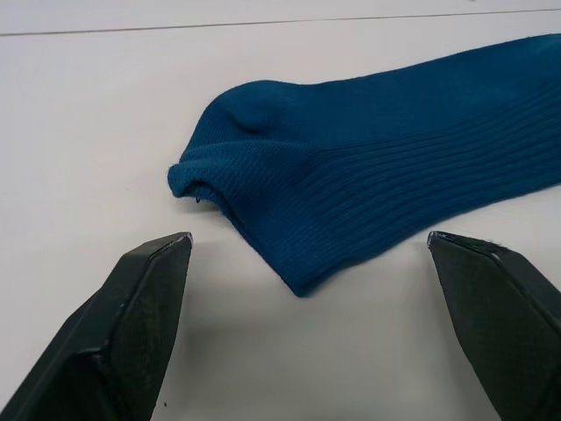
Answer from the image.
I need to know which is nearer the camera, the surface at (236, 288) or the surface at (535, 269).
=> The surface at (535, 269).
